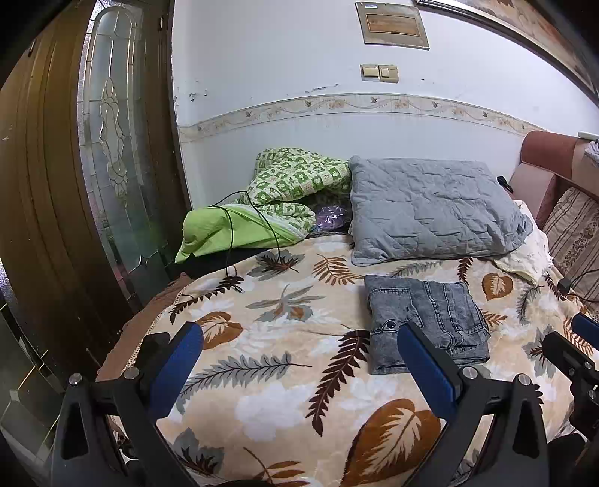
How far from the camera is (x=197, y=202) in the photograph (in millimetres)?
1176

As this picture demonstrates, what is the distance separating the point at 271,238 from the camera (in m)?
0.674

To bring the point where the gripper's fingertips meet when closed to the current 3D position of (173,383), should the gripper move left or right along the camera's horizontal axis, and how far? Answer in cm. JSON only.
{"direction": "left", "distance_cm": 5.3}

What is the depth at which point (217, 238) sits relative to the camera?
663 mm

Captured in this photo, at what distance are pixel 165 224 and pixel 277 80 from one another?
892mm

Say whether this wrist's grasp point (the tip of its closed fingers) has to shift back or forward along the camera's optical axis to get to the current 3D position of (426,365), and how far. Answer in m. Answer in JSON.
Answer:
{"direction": "back", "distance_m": 0.053}

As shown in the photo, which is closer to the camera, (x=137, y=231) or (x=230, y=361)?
(x=230, y=361)

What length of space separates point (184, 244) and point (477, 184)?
1006 millimetres

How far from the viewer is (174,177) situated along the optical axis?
1.025 m

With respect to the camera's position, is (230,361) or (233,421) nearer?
(233,421)

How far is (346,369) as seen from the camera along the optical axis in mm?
340

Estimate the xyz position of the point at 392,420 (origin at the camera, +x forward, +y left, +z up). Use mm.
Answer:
(245, -133, -228)

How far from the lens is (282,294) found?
1.818 feet

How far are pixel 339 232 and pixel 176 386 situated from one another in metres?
0.775

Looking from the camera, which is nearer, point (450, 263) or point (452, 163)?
point (450, 263)

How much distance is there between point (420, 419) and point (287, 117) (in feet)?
3.791

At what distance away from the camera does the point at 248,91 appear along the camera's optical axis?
2.956ft

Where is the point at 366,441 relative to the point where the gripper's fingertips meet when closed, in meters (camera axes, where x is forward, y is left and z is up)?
(0.093, -0.091, -0.209)

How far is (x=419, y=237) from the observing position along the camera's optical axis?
59.1cm

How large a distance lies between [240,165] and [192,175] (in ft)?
0.951

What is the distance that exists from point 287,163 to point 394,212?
0.436m

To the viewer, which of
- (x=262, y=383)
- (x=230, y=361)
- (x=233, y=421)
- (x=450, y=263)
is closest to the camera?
(x=233, y=421)

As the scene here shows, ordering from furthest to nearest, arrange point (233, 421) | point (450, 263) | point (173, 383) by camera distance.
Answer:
point (450, 263) > point (233, 421) > point (173, 383)

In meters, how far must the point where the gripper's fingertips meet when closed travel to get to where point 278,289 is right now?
0.449

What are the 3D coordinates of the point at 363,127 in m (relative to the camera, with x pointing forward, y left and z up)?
(0.893, -0.294, 0.588)

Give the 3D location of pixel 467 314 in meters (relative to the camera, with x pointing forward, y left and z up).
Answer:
(0.350, -0.330, -0.109)

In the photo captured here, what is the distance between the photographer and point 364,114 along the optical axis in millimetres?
863
